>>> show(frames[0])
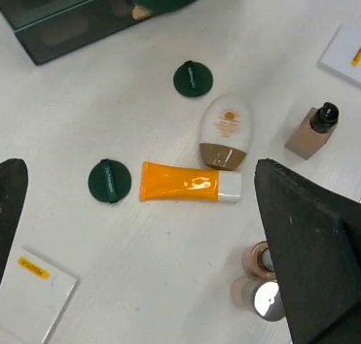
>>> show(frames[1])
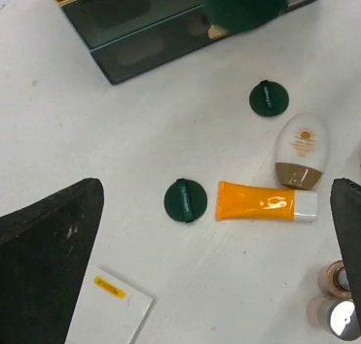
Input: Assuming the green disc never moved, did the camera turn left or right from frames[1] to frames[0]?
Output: Right
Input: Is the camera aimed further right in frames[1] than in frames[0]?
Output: No
